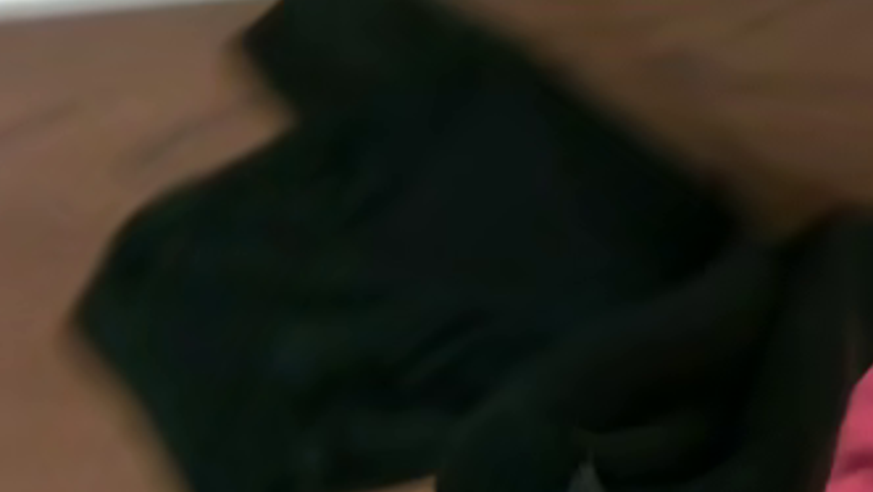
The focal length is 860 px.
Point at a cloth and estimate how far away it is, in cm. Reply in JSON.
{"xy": [330, 293], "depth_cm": 42.4}
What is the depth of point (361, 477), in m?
0.40
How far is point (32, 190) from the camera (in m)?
0.45
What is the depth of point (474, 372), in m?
0.41
